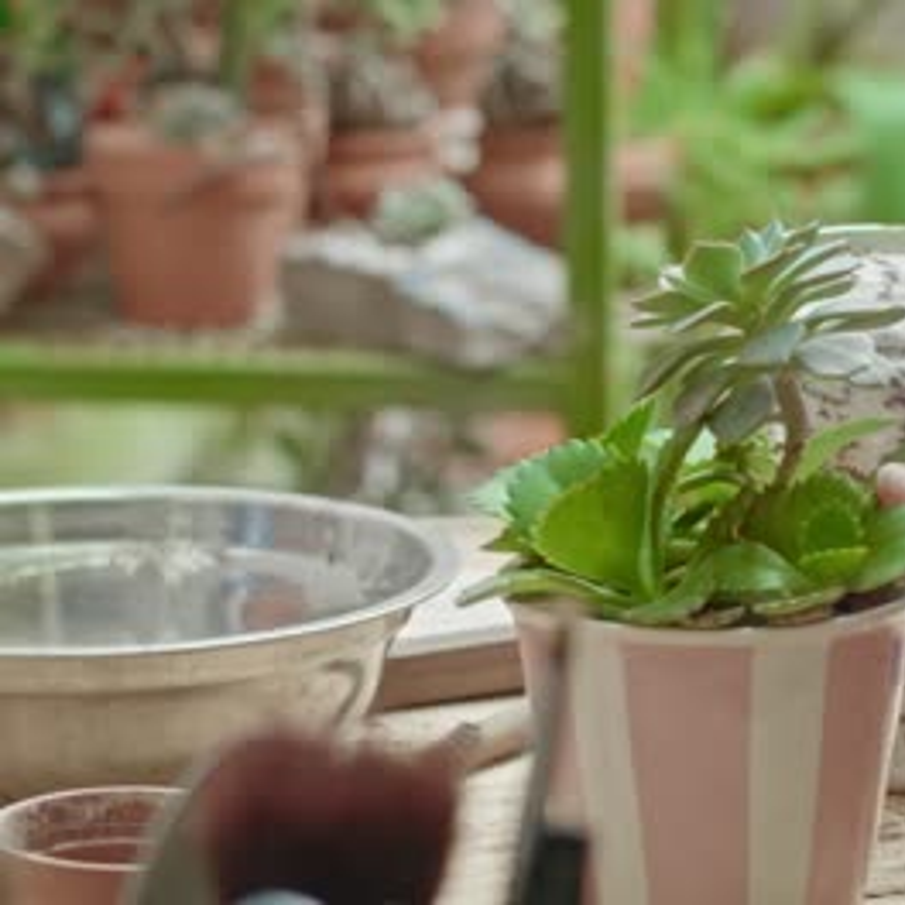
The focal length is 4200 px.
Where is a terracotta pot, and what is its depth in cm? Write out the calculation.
Location: (190, 227)
Endpoints: (90, 155), (275, 286)
Size in the image = sqrt((275 - 90)^2 + (286 - 155)^2) = 227 px
Actual size: about 11.8 cm
Distance from the camera = focal length * actual size / size in the image = 4200 * 11.8 / 227 = 218.3 cm
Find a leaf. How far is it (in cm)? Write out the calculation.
Location: (543, 591)
Endpoints: (467, 587), (629, 601)
Size in the image = sqrt((629 - 467)^2 + (601 - 587)^2) = 163 px
Actual size: about 3.8 cm
Distance from the camera = focal length * actual size / size in the image = 4200 * 3.8 / 163 = 97.9 cm
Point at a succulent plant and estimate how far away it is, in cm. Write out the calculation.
Location: (718, 461)
Endpoints: (594, 611), (851, 272)
Size in the image = sqrt((851 - 594)^2 + (611 - 272)^2) = 425 px
Actual size: about 10.1 cm
Distance from the camera = focal length * actual size / size in the image = 4200 * 10.1 / 425 = 99.8 cm
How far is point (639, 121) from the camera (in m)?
2.487
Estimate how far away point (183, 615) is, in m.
1.148
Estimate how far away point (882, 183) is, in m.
2.556
